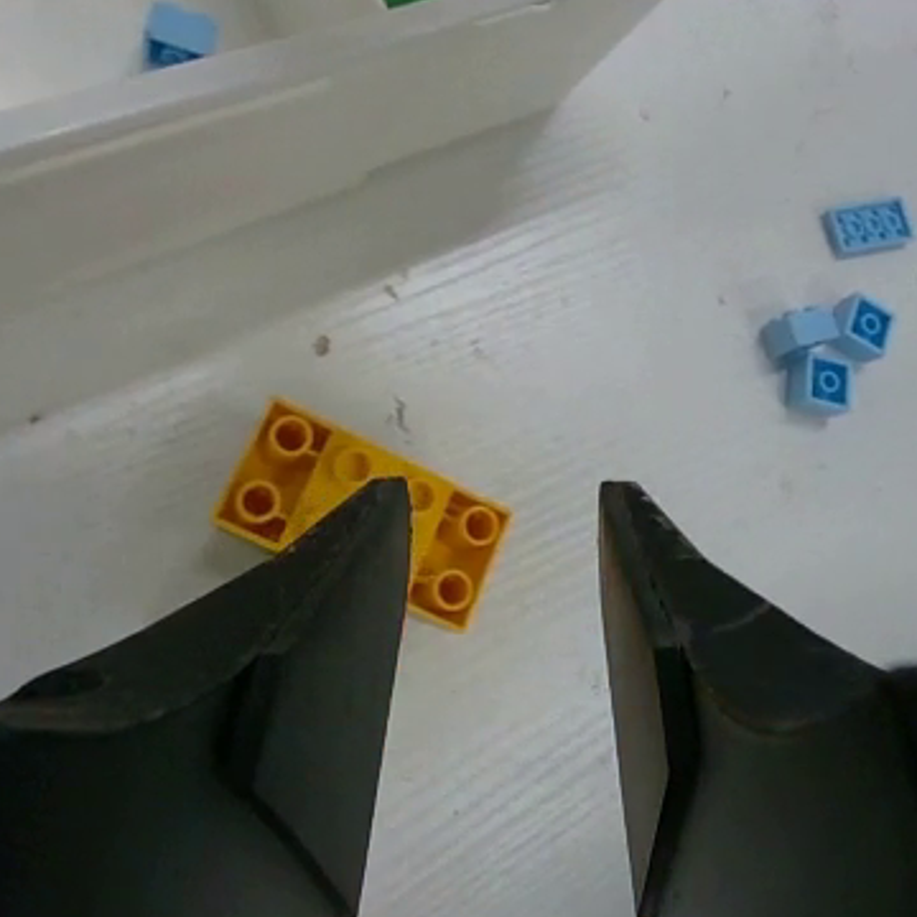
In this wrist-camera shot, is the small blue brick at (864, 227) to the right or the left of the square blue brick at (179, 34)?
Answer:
Right.
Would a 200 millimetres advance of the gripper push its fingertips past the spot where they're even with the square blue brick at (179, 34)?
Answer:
Yep.
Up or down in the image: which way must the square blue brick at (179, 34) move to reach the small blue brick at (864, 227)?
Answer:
Down.
